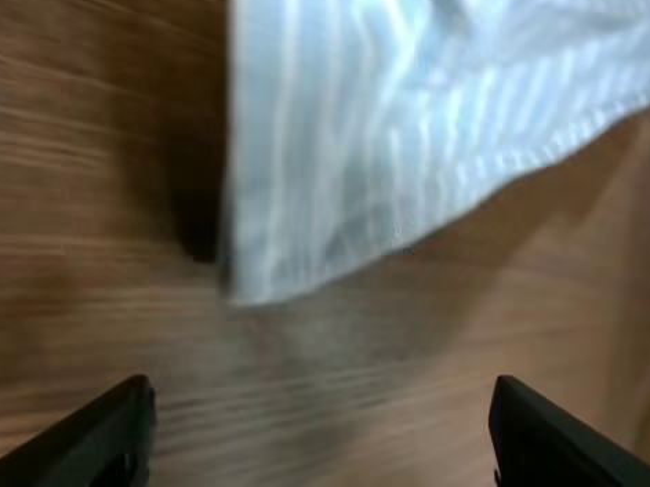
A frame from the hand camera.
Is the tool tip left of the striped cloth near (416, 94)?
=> yes
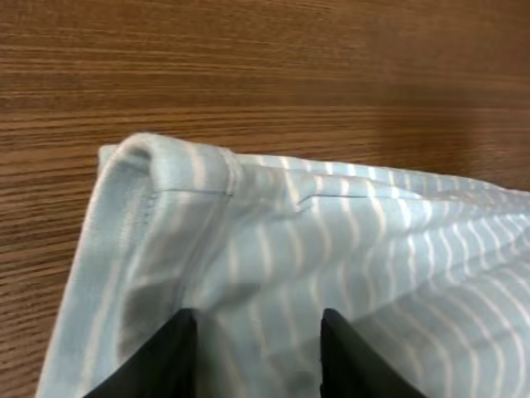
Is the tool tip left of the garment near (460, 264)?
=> yes
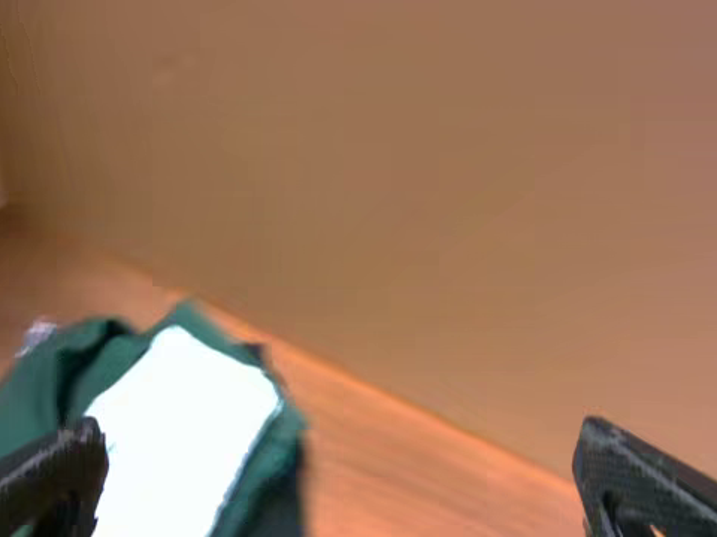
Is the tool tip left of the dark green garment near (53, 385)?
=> no
